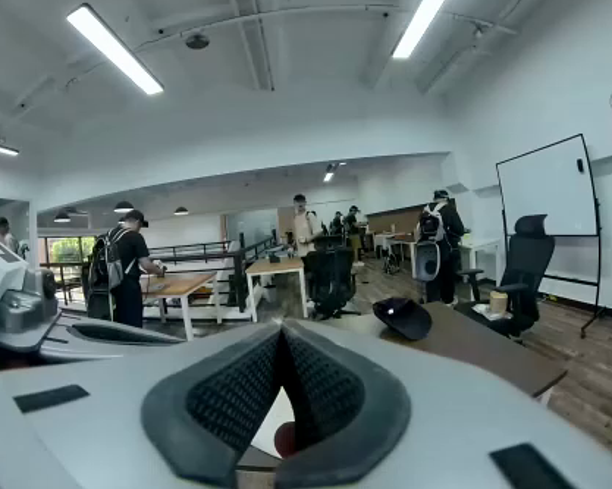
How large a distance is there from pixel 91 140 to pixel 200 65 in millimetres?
2467

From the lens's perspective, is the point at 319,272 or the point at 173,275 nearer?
the point at 319,272

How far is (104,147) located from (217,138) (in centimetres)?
210.6

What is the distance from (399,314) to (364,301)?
7.934 ft

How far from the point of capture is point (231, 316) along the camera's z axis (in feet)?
9.751

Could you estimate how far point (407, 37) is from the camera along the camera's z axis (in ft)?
4.466

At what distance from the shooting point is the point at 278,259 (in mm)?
3363

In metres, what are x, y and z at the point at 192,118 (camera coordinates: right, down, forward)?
(-1.665, -1.836, 2.674)

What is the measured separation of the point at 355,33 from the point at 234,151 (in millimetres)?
2204

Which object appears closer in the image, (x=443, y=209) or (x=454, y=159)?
(x=443, y=209)

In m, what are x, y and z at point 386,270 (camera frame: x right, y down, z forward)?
(1.785, 0.607, 4.837)

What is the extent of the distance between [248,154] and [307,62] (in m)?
1.521

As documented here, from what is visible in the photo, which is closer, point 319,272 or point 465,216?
point 319,272

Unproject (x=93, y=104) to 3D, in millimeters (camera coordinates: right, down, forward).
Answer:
(-3408, -2124, 2166)

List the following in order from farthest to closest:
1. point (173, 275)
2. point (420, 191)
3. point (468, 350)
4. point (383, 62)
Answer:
point (420, 191)
point (173, 275)
point (383, 62)
point (468, 350)

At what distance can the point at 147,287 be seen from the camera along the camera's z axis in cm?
213.0

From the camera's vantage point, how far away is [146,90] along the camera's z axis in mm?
1494

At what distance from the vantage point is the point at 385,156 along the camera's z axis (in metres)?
2.938

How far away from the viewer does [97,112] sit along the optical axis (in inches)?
93.89

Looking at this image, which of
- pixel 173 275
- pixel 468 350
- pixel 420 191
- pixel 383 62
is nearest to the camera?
pixel 468 350

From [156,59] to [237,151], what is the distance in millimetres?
1645

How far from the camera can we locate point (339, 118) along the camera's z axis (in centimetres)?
284.9

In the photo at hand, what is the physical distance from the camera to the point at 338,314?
2.516 meters
